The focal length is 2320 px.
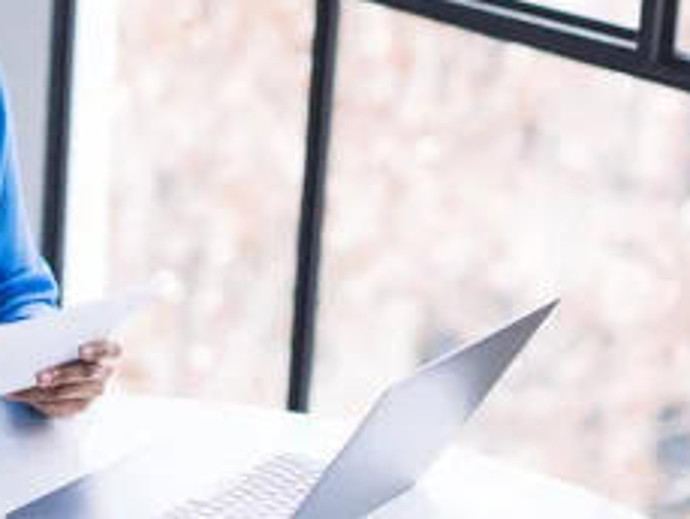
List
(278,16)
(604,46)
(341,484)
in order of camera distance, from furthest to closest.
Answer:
(278,16)
(604,46)
(341,484)

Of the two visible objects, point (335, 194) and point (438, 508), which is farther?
point (335, 194)

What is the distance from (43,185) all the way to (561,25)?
3.53ft

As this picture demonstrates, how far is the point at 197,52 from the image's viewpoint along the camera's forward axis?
140 inches

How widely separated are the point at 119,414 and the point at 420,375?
457 mm

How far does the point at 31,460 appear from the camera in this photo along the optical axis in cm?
205

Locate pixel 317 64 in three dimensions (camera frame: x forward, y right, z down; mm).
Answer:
(3276, -38, -274)

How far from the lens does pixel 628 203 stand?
298cm

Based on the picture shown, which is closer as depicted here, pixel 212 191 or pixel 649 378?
pixel 649 378

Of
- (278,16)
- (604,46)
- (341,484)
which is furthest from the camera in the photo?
(278,16)

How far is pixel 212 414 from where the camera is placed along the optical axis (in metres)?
2.21

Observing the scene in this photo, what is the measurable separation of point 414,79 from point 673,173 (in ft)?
1.52

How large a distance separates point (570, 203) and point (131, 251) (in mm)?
955

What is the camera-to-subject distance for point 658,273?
2.95 metres

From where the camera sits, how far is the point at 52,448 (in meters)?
2.08

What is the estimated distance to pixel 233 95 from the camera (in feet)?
11.6

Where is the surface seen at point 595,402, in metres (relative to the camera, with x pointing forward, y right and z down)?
(3.05, 0.33, 0.19)

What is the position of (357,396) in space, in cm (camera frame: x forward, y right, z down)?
(339, 2, 20)

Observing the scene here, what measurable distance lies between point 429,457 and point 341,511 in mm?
142

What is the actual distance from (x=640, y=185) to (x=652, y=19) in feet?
0.80

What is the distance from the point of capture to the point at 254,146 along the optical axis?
3513 mm

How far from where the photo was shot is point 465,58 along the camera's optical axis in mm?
3131
